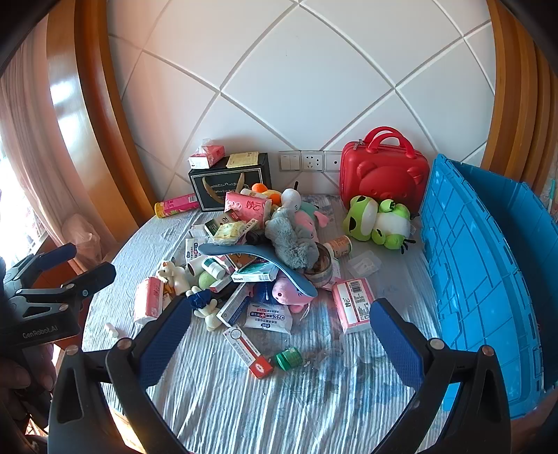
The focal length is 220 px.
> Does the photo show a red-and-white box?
Yes
